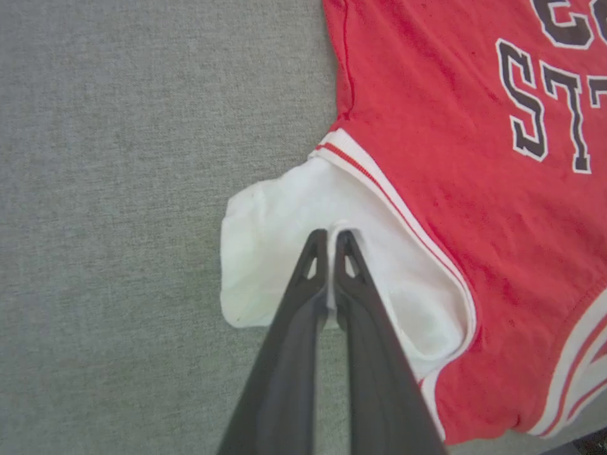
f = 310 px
As far as I can tell, pixel x=40, y=123 is 0.137 metres from the camera.
Measured from the camera, pixel x=299, y=57 is 0.149 metres away.
From the camera's viewpoint, the closer of pixel x=41, y=308 and pixel x=348, y=274 is pixel x=348, y=274.
The distance from the camera to pixel x=178, y=395 comes out to 0.138 metres.
Pixel x=521, y=16 lies at a distance from pixel x=420, y=129 of about 0.104 metres.
As far as I can tell, pixel x=420, y=129 is 0.148 metres from the camera.
